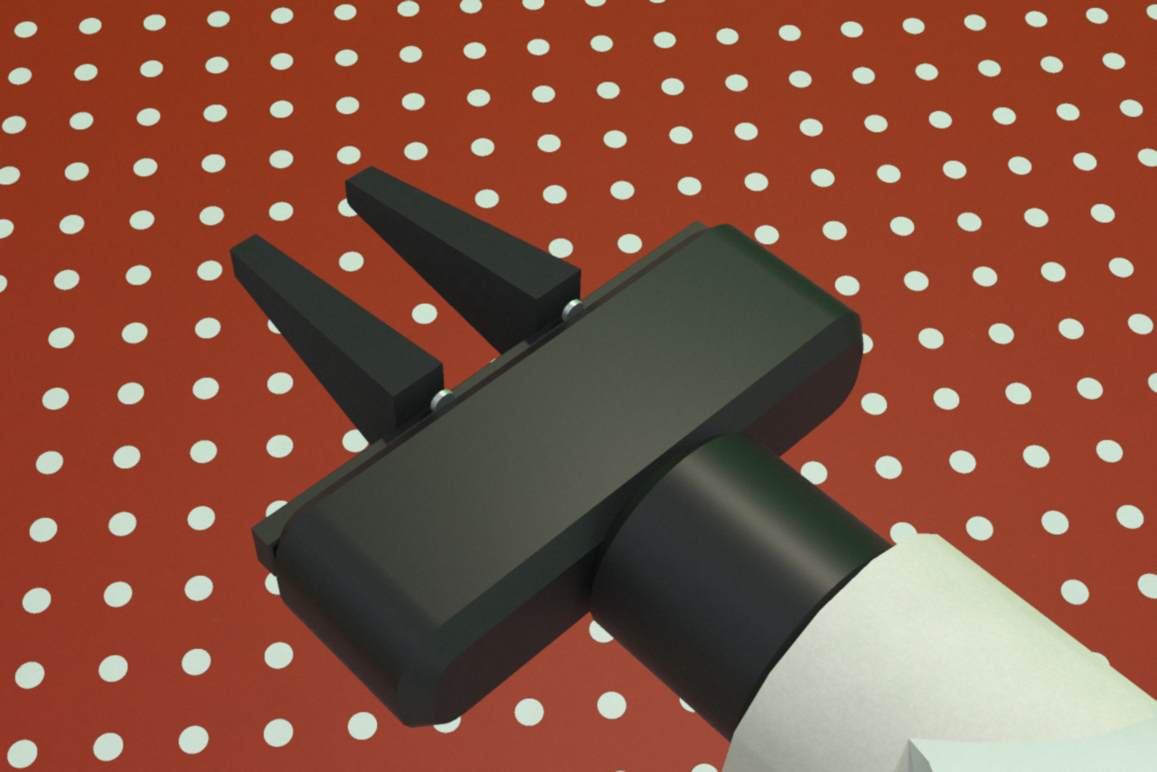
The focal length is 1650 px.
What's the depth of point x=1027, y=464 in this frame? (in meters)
1.23 meters.
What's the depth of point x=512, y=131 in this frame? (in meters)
1.40 meters.
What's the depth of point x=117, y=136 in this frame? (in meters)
1.39 meters.
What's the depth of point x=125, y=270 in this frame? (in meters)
1.31 meters.
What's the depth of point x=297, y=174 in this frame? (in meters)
1.37 meters.
